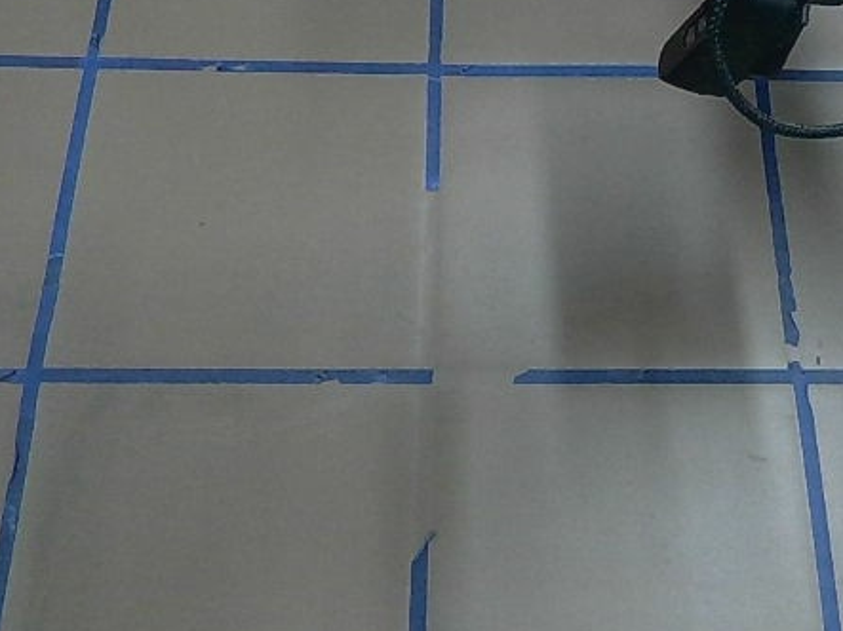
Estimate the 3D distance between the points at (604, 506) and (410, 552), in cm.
12.1
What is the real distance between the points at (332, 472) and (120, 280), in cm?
19.5
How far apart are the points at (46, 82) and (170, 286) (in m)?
0.191
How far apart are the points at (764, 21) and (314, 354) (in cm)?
43.4
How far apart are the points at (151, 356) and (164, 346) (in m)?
0.011
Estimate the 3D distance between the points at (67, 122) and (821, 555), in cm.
58.5
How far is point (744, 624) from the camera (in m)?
0.784
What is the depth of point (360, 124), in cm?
94.5
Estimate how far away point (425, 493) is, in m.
0.813
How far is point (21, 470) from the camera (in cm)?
80.5
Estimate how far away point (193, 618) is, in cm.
77.0
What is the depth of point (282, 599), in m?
0.777
